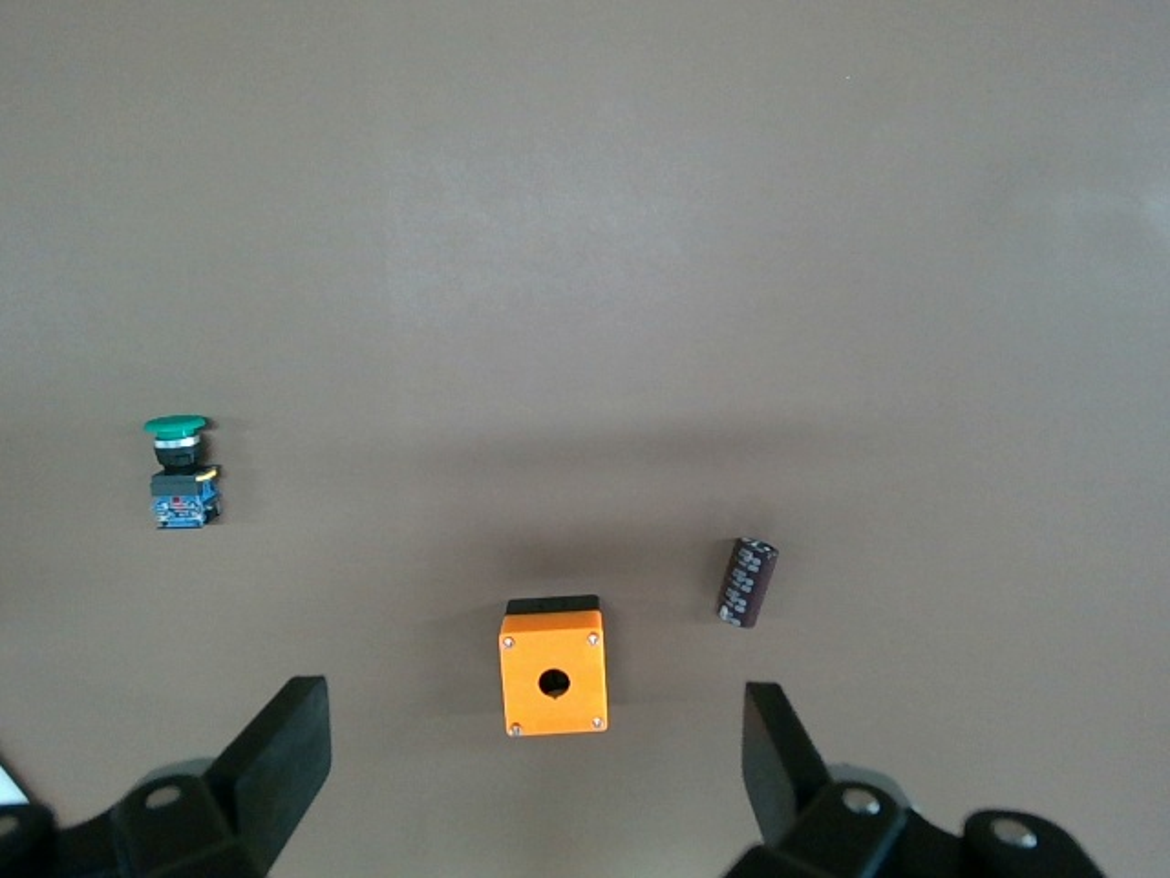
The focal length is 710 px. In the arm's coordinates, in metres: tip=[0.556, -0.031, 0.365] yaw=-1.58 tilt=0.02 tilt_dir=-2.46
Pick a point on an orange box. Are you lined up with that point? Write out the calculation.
Orange box: at (551, 635)
Where the gripper would land: (562, 455)
Gap right in the picture ~ -0.009 m
Gap up in the picture ~ -0.117 m
Picture right, in the arm's axes = (cos(yaw), sin(yaw)) = (cos(-1.58), sin(-1.58)) = (-0.009, -1.000)
Picture up, in the arm's axes = (-sin(yaw), cos(yaw)) = (1.000, -0.009)
Move = gap right * picture right + gap up * picture up = -0.009 * (-0.009, -1.000) + (-0.117) * (1.000, -0.009) = (-0.117, 0.010) m
Target = tip + move = (0.556, -0.031) + (-0.117, 0.010) = (0.439, -0.021) m
Distance to move = sqrt((-0.117)**2 + 0.010**2) = 0.117 m
Lined up (within 0.02 m)? 0.117 >= 0.02, so no
